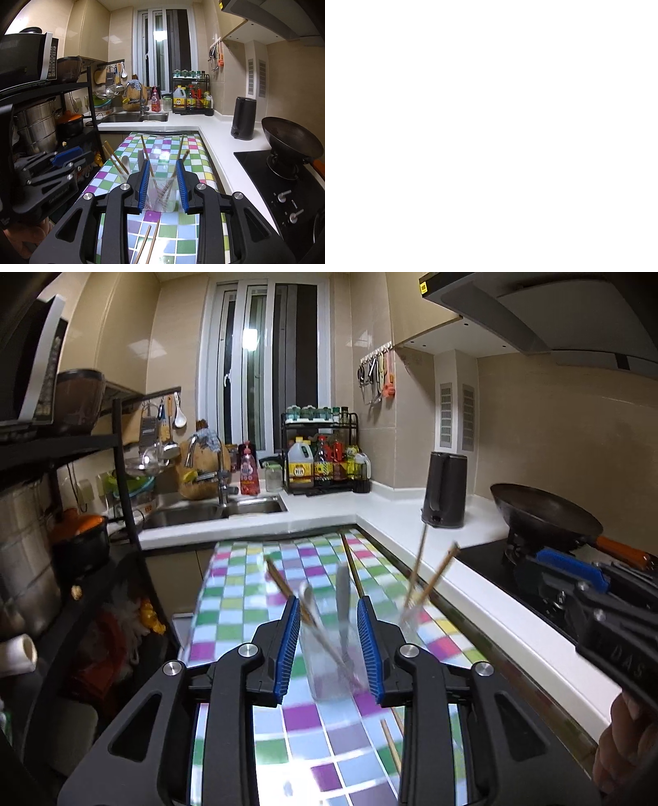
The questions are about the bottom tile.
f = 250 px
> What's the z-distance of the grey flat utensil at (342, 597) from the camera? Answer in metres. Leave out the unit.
0.279
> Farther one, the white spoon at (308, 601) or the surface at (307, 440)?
surface at (307, 440)
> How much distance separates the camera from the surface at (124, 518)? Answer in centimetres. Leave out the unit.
63.5
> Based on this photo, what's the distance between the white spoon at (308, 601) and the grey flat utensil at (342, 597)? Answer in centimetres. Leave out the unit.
4.0
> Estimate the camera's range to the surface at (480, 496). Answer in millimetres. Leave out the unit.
1001
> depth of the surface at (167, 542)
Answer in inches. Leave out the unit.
29.4
